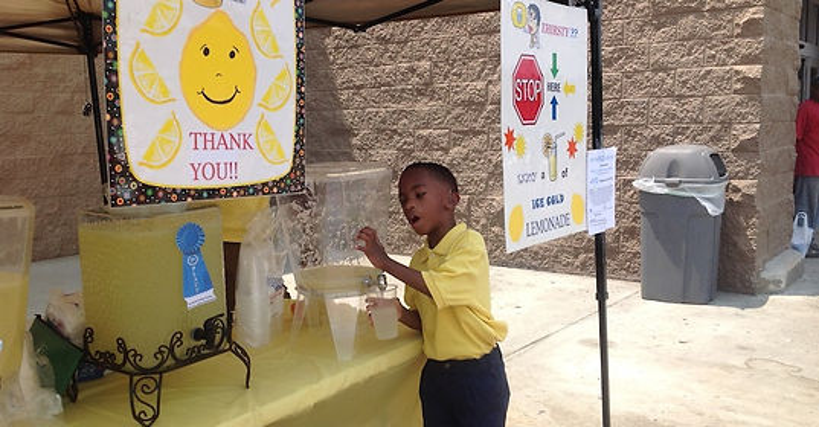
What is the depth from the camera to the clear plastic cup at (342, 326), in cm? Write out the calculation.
Opposite edges: (337, 293), (350, 360)
True span parallel to the image plane ≈ 21.7 cm
Span in the image = √((350 − 337)² + (360 − 293)²) = 68 px
Focal length ≈ 760 px
Depth = focal length × true span / span in the image = 760 × 21.7 / 68 = 242.5 cm
